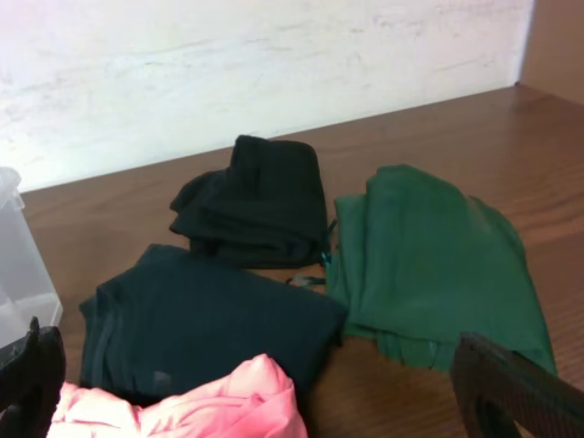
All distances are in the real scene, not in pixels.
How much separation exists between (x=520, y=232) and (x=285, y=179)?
0.22 m

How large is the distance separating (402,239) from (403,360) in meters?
0.08

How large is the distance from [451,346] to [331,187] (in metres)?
0.26

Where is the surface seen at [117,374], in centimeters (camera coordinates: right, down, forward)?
(-12.4, 11.0, 26.9)

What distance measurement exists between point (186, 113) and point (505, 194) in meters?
0.43

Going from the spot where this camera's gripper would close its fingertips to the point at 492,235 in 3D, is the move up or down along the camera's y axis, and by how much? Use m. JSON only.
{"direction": "up", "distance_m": 0.023}

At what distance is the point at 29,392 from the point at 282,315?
0.21 metres

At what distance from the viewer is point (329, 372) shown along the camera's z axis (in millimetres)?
274

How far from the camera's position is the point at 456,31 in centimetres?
61.7

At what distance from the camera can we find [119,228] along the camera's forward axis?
45.7 centimetres

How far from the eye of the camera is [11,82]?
49.8 centimetres

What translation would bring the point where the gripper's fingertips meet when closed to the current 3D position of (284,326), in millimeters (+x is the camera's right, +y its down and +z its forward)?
(3, 39, 175)

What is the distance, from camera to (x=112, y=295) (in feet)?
1.06

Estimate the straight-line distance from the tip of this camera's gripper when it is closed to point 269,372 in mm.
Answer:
136

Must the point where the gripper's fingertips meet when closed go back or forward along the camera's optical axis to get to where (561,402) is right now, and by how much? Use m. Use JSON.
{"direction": "back", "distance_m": 0.028}

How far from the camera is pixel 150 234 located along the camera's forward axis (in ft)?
1.44

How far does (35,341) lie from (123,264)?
340mm

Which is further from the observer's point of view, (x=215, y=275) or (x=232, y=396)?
(x=215, y=275)

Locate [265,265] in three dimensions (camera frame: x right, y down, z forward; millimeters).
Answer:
(-25, 43, 361)

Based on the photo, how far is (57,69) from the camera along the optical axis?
0.51 m

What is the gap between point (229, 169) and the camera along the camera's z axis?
41.4 centimetres

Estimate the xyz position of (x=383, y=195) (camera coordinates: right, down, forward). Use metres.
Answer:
(0.069, -0.018, 0.306)

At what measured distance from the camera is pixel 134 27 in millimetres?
505

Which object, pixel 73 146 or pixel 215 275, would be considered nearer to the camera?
pixel 215 275

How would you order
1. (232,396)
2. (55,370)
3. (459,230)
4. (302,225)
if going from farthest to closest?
(302,225) > (459,230) > (232,396) > (55,370)

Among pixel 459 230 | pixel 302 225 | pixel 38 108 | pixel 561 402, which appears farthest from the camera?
pixel 38 108

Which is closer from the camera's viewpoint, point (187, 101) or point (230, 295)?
point (230, 295)
